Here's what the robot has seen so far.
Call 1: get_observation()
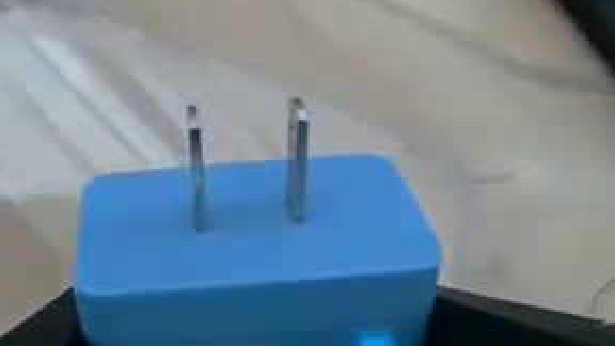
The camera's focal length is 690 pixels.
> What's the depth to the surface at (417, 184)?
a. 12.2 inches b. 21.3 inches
a
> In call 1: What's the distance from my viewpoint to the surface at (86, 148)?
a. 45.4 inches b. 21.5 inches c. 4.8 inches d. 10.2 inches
d
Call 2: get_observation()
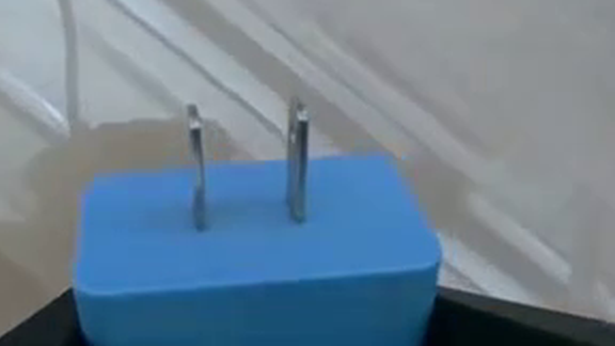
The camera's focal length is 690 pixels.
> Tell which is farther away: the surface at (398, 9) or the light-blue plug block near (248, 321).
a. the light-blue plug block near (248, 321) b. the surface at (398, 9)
b
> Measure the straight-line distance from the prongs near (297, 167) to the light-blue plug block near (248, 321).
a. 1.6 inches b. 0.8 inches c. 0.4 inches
b
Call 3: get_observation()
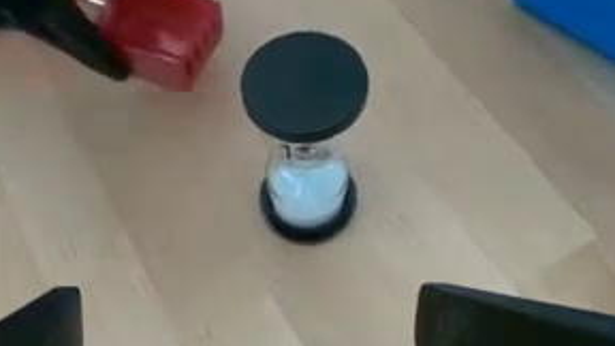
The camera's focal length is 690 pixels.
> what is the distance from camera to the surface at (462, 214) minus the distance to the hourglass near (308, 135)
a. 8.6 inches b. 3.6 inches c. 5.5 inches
b
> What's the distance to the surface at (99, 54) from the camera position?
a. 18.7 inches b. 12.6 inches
b
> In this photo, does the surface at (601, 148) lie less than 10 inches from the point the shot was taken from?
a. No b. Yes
a
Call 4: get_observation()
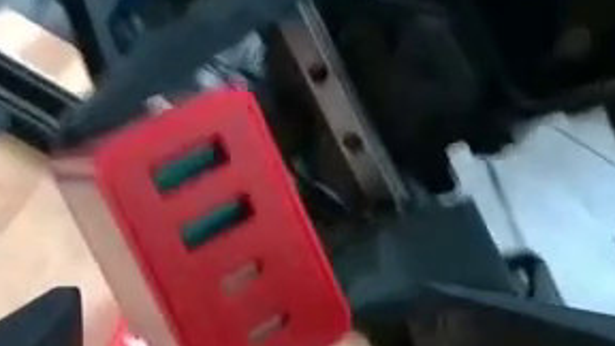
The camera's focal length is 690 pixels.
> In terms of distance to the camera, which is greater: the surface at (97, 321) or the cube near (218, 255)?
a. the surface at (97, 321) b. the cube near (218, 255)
a
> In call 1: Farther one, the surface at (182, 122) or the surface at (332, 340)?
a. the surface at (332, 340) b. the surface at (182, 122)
b
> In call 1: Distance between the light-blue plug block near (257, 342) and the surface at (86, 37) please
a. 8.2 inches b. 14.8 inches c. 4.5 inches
a
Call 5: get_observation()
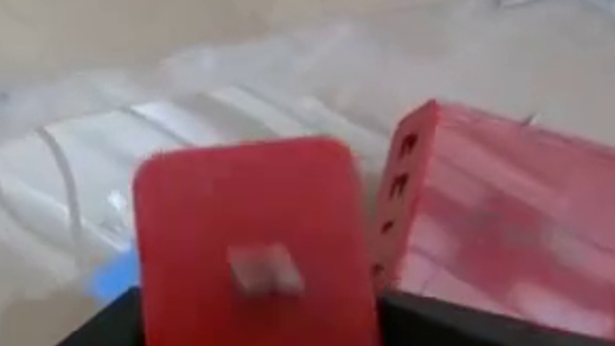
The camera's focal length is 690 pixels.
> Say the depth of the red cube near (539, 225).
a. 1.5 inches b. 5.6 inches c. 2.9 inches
b
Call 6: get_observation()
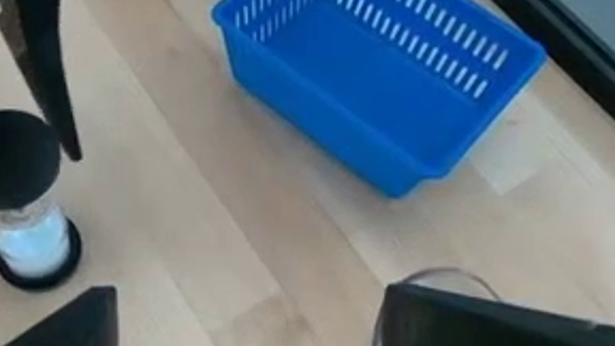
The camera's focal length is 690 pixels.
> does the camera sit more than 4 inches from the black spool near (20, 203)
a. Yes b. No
a
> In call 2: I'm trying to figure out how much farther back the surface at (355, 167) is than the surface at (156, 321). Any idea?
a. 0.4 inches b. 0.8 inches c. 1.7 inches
b
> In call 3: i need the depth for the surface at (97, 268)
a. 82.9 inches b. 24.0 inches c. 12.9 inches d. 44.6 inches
c
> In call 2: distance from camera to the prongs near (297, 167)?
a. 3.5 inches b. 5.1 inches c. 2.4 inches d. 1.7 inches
a
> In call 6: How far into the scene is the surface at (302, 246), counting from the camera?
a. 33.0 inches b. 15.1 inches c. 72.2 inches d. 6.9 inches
b
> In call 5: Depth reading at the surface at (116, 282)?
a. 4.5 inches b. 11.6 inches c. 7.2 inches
c
